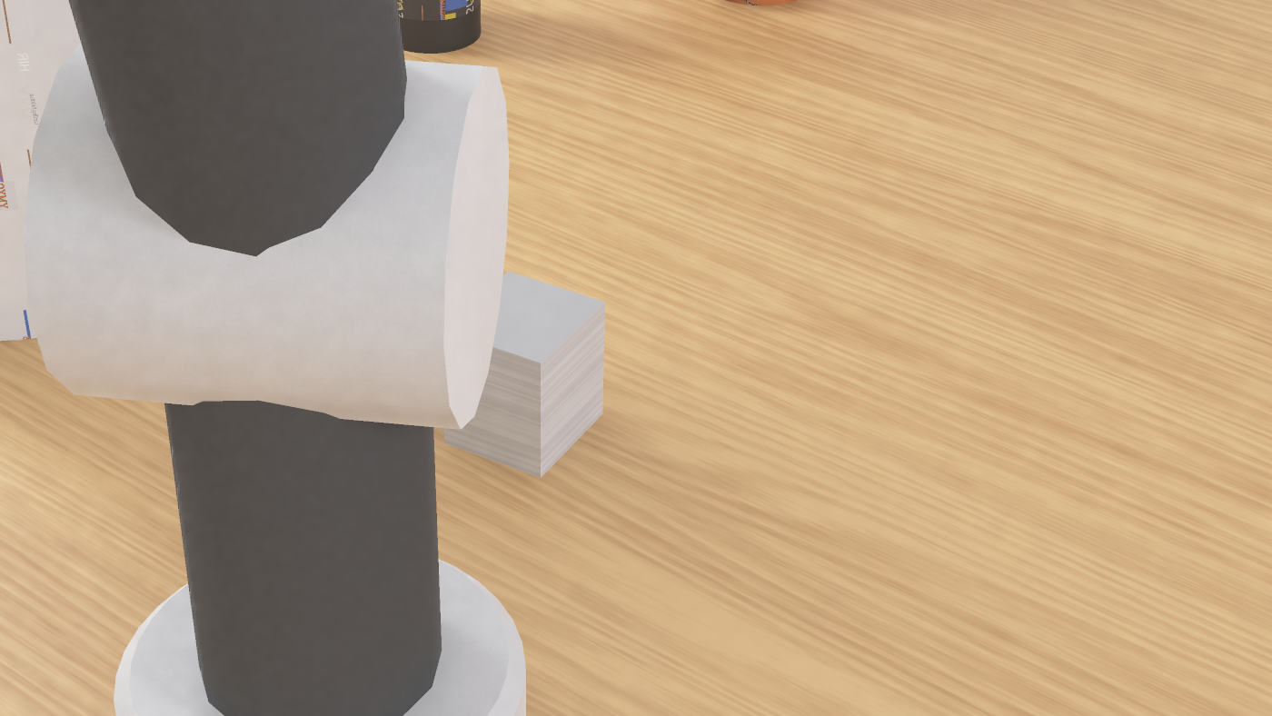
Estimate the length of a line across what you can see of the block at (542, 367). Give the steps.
Physical size ≈ 5.6 cm
Endpoints: (507, 465), (570, 290)
Size in the image = √((570 − 507)² + (465 − 290)²) = 186 px
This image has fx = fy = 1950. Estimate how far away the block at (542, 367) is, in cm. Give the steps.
Distance from the camera = focal length × physical size / size in the image = 1950 × 5.6 / 186 = 58.7 cm
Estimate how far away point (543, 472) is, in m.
0.58
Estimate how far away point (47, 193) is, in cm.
36.6
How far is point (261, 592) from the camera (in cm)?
41.8
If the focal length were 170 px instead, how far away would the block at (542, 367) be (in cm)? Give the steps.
Distance from the camera = focal length × physical size / size in the image = 170 × 5.6 / 186 = 5.1 cm
